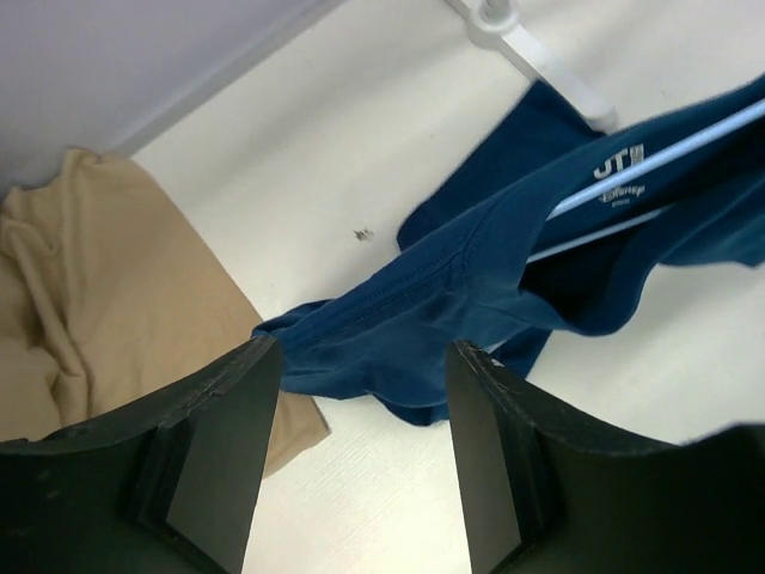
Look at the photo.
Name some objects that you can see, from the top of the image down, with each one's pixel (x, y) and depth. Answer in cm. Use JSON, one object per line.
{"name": "white rack", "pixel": [490, 24], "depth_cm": 53.2}
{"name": "beige cloth", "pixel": [109, 298], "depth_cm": 51.4}

